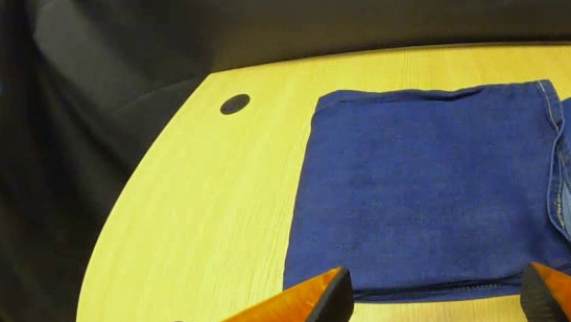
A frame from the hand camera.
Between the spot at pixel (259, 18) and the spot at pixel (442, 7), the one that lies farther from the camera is the spot at pixel (259, 18).
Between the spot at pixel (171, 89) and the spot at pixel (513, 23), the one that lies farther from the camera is the spot at pixel (171, 89).
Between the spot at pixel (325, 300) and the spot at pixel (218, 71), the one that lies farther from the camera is the spot at pixel (218, 71).
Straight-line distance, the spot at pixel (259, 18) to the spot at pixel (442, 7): 30 centimetres.
